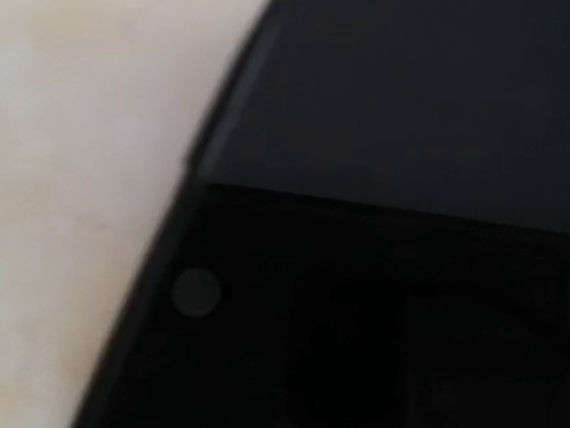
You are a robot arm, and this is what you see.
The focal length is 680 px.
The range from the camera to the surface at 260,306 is 0.111m.
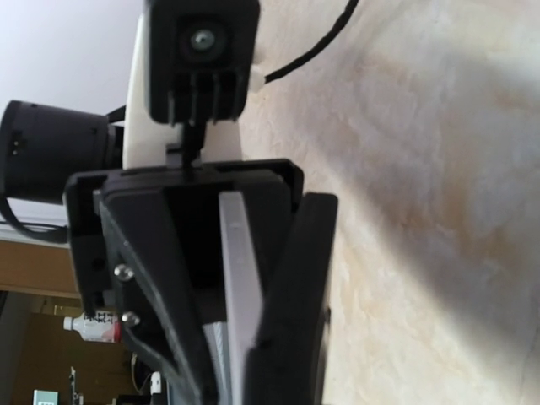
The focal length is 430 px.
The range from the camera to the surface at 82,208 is 0.163m.
